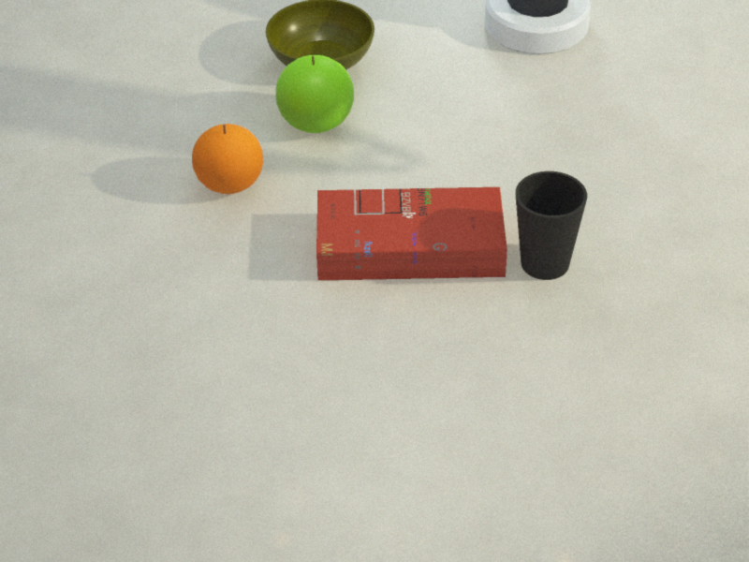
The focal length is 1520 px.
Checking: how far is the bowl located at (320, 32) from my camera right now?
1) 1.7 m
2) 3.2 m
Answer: 1
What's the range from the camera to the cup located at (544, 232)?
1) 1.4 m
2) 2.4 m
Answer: 1
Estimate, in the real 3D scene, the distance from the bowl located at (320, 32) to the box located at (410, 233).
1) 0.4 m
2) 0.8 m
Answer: 1
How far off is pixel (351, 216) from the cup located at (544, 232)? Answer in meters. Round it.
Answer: 0.2 m
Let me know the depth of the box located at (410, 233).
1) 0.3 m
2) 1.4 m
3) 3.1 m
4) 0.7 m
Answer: 2
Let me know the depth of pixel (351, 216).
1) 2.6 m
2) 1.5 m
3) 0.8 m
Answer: 2
